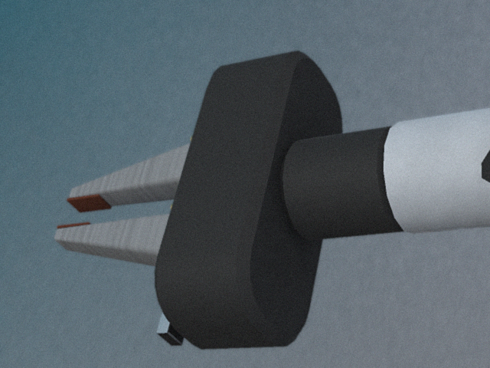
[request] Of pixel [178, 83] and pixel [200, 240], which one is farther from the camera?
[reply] Pixel [178, 83]
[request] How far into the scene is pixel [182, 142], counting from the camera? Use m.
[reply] ~2.26 m
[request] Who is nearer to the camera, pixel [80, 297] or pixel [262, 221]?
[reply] Pixel [262, 221]
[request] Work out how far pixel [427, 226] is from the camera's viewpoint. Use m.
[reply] ~0.37 m
